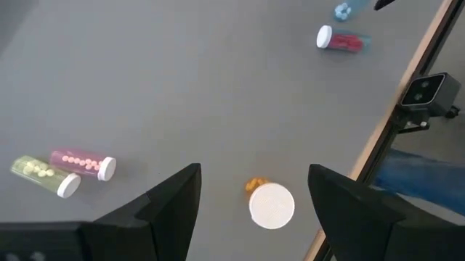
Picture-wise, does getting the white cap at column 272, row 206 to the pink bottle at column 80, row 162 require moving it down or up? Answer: up
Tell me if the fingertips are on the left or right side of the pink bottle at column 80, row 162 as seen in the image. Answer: right
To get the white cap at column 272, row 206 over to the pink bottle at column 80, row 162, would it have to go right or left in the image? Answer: left
